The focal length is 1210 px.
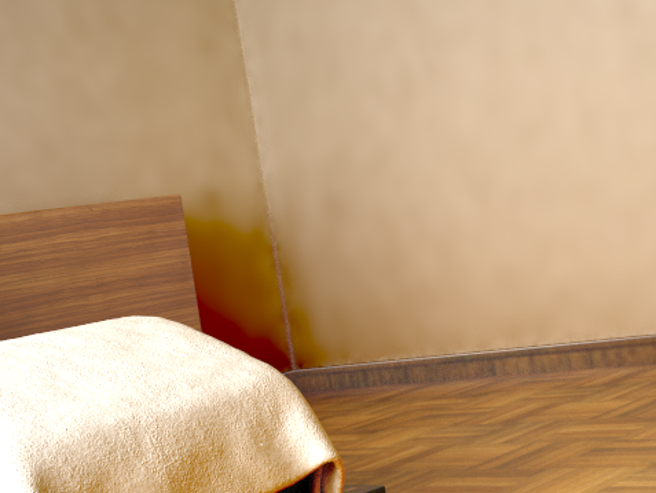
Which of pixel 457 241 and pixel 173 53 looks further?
pixel 173 53

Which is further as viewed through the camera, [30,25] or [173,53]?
[173,53]

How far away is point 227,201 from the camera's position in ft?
17.9

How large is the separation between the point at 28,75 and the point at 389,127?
4.77ft

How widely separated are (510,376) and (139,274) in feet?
4.69

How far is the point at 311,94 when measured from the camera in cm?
533

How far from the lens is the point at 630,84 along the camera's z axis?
4.14 m

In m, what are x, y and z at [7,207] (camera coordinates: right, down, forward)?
(-1.21, -0.16, 4.77)

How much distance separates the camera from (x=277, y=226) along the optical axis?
559cm

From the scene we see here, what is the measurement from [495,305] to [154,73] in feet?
5.88

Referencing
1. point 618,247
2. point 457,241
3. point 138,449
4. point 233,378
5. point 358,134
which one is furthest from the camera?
point 358,134

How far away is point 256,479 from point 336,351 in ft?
10.6

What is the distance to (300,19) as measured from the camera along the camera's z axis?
5320 mm

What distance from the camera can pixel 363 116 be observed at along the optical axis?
5106 millimetres

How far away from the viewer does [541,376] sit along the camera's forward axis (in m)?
4.46

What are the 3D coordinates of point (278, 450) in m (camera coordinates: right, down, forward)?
(-0.08, 0.35, 2.21)

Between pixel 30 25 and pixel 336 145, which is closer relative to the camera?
pixel 30 25

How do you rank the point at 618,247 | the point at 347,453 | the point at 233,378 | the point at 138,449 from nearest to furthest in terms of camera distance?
the point at 138,449 → the point at 233,378 → the point at 347,453 → the point at 618,247

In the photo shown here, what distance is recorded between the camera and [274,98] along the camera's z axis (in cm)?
551

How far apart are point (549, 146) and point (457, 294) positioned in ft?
2.48

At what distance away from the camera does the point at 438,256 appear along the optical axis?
4898 mm

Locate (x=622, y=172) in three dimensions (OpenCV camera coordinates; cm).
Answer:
(103, -25, 421)

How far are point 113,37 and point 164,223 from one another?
962mm
